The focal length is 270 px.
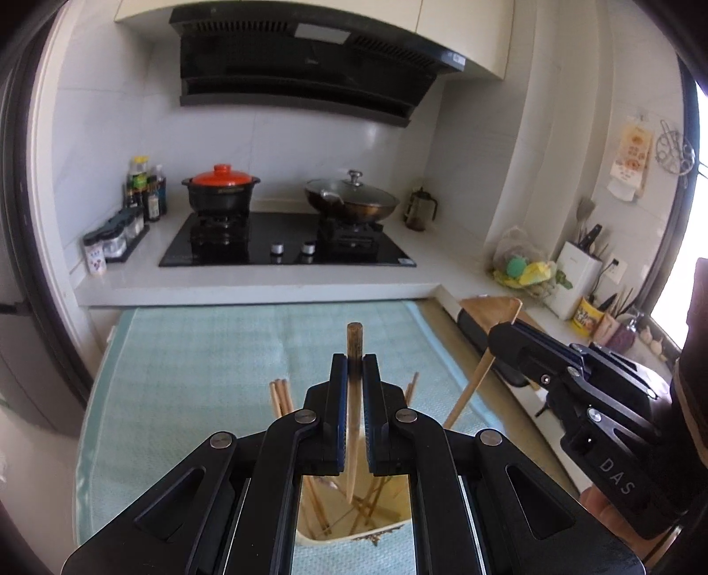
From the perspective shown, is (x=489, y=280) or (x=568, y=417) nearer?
(x=568, y=417)

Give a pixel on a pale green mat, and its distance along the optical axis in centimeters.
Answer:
(199, 354), 47.2 centimeters

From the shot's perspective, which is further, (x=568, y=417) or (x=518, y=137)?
(x=518, y=137)

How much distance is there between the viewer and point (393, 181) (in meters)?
1.164

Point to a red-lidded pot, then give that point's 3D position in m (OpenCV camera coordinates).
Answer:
[221,195], at (-0.367, -0.276, 0.677)

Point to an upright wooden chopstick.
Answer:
(354, 425)

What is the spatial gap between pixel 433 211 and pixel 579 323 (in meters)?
0.758

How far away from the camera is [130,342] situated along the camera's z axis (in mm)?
435

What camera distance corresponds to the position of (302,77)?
2.292ft

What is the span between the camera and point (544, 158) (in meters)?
0.732

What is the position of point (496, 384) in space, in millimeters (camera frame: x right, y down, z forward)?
(340, 215, 554)

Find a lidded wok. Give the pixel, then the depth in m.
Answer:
[352, 201], 0.749 m

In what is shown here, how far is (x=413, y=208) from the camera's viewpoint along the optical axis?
3.806 feet

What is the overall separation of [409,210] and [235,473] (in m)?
1.245

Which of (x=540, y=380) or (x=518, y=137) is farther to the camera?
(x=518, y=137)

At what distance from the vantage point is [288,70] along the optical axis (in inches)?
26.12

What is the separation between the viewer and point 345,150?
1.031 metres

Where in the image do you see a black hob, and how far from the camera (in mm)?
(283, 248), 732 mm

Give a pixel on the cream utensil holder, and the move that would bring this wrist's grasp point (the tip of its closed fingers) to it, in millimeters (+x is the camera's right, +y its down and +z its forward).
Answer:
(392, 493), offset (55, 236, 163)

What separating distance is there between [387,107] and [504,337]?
41.95 inches

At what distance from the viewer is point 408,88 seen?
0.789 m

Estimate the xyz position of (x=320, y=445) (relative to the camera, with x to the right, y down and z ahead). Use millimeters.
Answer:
(-9, 45, 71)

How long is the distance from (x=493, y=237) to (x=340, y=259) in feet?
1.805
